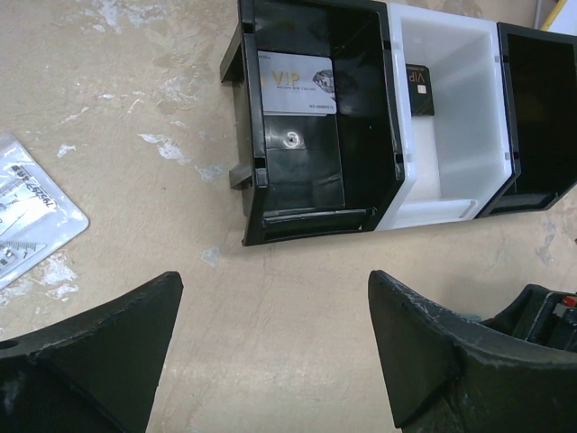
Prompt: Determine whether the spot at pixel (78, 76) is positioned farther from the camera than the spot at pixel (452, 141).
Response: Nope

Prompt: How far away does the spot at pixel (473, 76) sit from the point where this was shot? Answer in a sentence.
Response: In this image, the depth of the spot at pixel (473, 76) is roughly 328 mm.

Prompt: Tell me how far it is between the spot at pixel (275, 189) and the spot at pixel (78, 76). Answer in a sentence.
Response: The 3D distance between the spot at pixel (275, 189) and the spot at pixel (78, 76) comes to 175 mm.

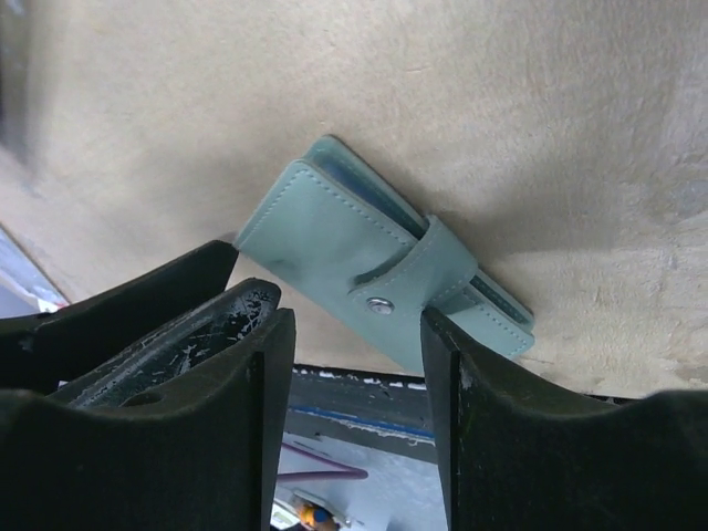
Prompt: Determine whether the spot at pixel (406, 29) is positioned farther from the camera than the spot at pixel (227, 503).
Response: Yep

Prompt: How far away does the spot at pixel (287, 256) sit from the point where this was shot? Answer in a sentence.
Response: In this image, the depth of the spot at pixel (287, 256) is roughly 162 mm.

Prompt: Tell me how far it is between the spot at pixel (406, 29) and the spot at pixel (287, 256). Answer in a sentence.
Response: The 3D distance between the spot at pixel (406, 29) and the spot at pixel (287, 256) comes to 87 mm.

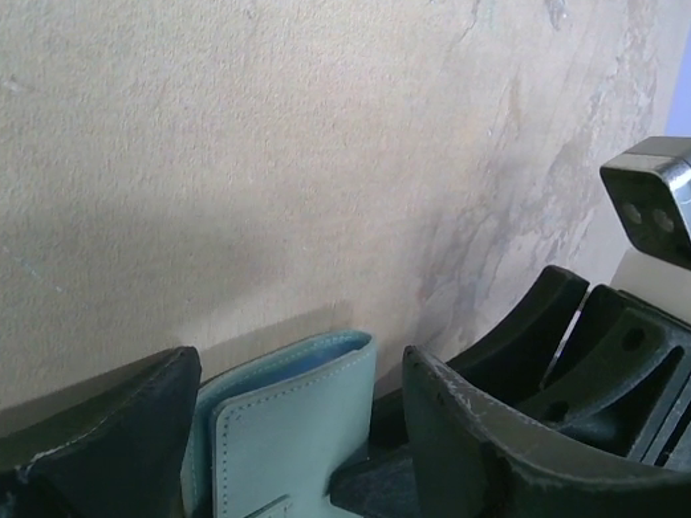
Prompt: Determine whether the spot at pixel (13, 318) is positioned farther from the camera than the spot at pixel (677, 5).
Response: Nope

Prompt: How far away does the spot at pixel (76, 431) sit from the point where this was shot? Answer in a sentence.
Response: In this image, the depth of the spot at pixel (76, 431) is roughly 82 mm.

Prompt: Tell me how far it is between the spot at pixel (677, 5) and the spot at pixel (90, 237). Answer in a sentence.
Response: The 3D distance between the spot at pixel (677, 5) and the spot at pixel (90, 237) comes to 550 mm.

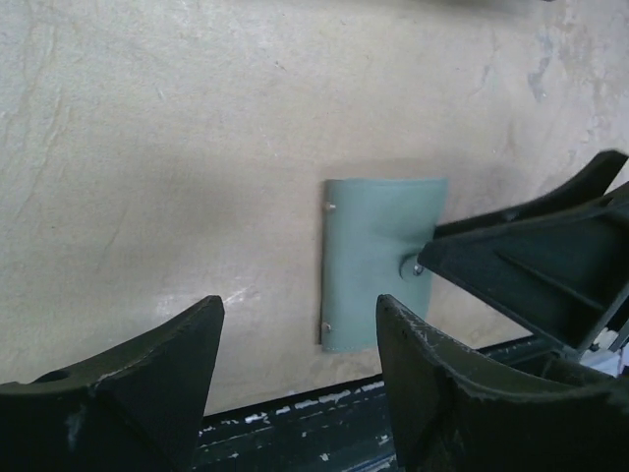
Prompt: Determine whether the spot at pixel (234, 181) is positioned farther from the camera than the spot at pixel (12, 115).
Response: Yep

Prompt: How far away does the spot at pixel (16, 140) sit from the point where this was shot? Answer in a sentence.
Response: In this image, the depth of the spot at pixel (16, 140) is roughly 137 mm.

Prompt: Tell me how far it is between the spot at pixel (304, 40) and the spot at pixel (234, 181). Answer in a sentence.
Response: The 3D distance between the spot at pixel (304, 40) and the spot at pixel (234, 181) comes to 84 mm.

